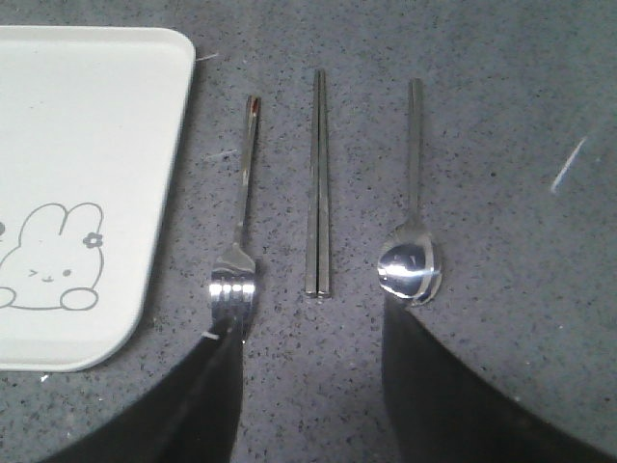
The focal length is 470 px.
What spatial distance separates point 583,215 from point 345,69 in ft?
0.639

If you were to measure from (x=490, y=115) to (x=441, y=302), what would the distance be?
0.502ft

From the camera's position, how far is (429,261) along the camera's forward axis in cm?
27.3

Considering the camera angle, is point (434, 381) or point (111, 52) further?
point (111, 52)

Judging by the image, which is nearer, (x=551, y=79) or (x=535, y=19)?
(x=551, y=79)

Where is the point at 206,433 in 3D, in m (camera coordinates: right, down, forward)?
(-0.017, 0.036, 0.081)

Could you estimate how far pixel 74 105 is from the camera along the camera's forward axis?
345 mm

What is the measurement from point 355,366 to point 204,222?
0.125 metres

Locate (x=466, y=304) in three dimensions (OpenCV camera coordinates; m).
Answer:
(0.089, 0.047, 0.265)

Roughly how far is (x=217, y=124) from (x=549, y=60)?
26.0 cm

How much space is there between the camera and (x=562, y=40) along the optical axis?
0.386 metres

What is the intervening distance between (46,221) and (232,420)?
0.793ft

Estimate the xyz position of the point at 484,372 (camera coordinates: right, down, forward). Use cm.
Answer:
(9.2, 7.8, 24.5)

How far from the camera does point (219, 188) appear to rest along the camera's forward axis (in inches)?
12.12

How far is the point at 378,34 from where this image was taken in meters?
0.390

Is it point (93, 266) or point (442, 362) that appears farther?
point (93, 266)

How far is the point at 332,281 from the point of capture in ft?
0.897

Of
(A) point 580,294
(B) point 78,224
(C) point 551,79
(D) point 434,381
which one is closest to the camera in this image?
(D) point 434,381

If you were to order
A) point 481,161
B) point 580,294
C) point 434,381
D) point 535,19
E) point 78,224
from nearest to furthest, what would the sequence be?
point 434,381, point 580,294, point 78,224, point 481,161, point 535,19

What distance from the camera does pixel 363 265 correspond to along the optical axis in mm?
278

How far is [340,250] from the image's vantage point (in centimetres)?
28.4

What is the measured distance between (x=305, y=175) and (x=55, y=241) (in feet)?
0.516

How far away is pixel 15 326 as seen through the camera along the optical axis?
25.7cm
